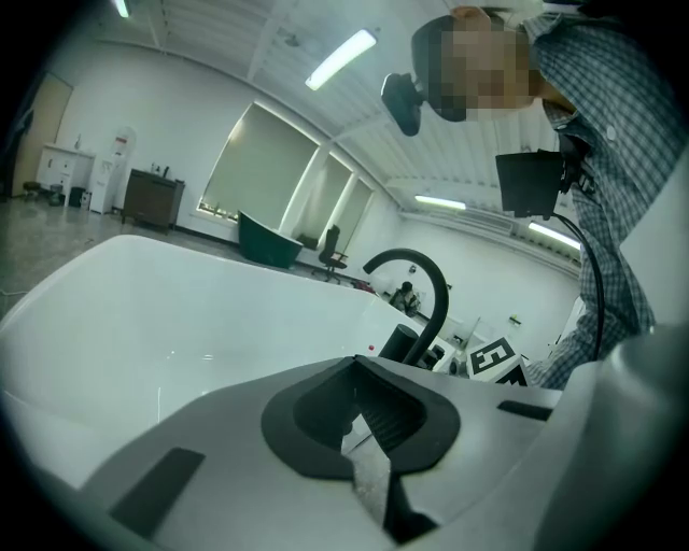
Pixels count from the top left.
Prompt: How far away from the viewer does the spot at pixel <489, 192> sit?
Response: The spot at pixel <489, 192> sits about 2.406 m away.

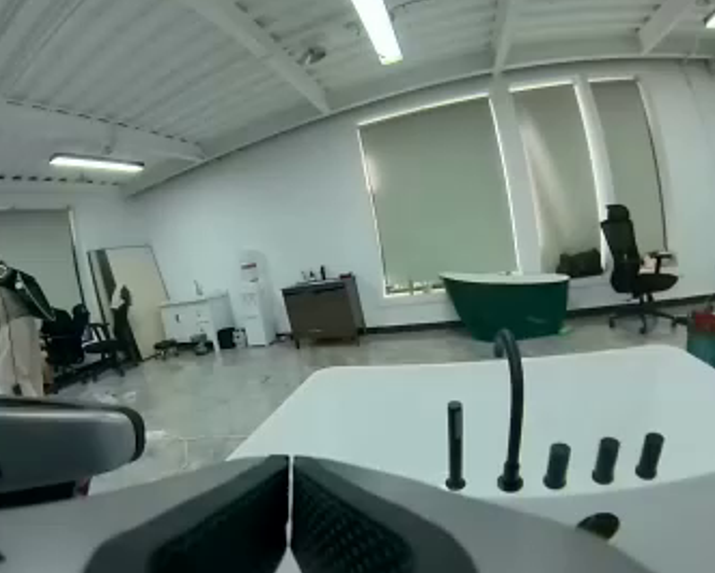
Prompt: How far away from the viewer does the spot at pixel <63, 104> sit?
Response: The spot at pixel <63, 104> sits about 2.217 m away.

